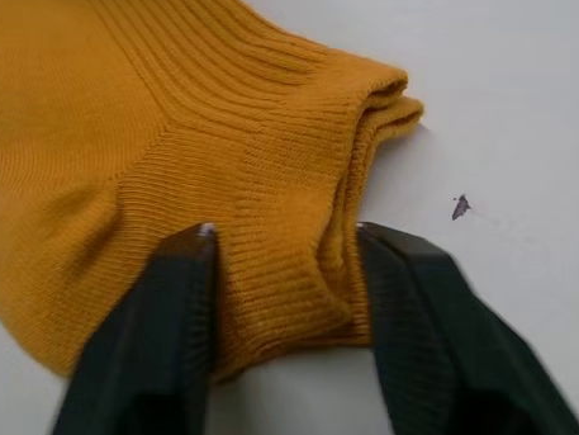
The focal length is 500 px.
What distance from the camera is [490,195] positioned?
0.373 ft

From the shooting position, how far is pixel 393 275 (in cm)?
7.8

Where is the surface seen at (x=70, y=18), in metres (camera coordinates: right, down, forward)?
(-0.064, -0.058, 0.137)

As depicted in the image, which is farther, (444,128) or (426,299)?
(444,128)

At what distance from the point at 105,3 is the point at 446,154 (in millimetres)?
105

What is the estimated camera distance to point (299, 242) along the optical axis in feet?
0.30

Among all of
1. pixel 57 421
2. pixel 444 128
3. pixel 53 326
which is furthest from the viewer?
pixel 444 128

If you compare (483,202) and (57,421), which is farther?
(483,202)

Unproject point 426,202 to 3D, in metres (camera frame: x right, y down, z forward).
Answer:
(0.030, -0.004, 0.113)

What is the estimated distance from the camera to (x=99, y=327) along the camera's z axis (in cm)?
6.7

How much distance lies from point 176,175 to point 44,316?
0.127 feet

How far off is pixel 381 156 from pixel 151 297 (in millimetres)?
69

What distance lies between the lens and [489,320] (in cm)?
6.8

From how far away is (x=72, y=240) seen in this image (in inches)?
3.85

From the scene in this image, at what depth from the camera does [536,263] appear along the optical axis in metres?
0.11

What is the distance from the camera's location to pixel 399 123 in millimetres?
116

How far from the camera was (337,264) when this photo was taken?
93 millimetres

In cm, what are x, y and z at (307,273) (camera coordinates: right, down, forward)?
(0.3, 1.0, 8.8)

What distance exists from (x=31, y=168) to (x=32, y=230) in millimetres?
19

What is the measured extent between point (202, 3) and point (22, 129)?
58 millimetres

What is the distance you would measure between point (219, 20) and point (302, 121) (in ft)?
0.15

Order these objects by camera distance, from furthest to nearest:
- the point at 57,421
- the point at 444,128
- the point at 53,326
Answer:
the point at 444,128
the point at 53,326
the point at 57,421

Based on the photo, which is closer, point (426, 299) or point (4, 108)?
point (426, 299)
